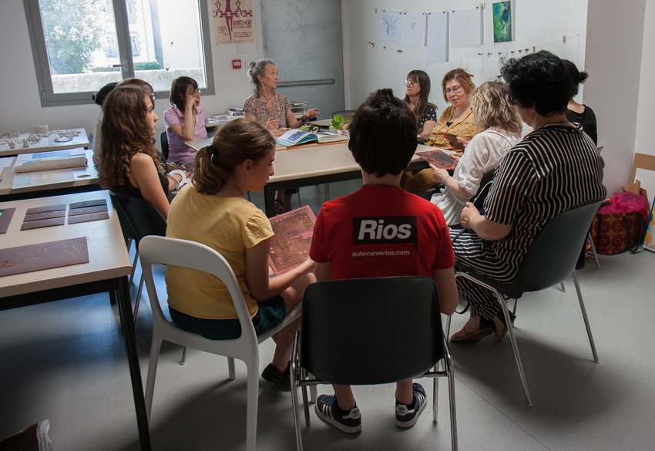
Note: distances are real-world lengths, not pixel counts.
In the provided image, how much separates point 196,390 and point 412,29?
13.3 ft

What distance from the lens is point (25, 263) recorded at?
5.16 feet

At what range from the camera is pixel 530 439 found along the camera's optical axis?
1.77 meters

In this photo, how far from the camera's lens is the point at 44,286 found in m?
1.46

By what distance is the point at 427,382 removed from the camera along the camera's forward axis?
2.13 metres

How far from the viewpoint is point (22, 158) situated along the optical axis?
127 inches

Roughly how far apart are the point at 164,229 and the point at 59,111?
136 inches

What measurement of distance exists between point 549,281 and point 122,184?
5.83 feet

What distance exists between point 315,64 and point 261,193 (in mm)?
1948

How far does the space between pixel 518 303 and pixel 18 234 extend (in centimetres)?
231

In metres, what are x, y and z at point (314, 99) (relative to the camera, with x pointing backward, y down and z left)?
(-6.23, -1.50, 0.16)

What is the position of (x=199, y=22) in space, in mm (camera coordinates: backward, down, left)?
(-5441, -2114, 1330)

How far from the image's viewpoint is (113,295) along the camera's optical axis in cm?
284

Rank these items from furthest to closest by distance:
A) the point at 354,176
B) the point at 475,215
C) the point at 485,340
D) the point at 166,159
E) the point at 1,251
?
the point at 166,159
the point at 354,176
the point at 485,340
the point at 475,215
the point at 1,251

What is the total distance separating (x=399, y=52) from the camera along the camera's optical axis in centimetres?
524

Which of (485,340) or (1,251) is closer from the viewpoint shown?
(1,251)

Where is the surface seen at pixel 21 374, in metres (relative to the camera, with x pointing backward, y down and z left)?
(-2.26, 0.64, 1.33)

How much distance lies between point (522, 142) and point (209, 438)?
1.51m

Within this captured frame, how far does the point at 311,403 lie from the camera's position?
2.00 metres

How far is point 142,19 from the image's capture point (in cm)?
523

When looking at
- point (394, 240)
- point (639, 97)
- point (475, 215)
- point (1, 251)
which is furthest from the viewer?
point (639, 97)

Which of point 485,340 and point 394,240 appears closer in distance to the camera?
point 394,240

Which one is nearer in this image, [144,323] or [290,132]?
[144,323]
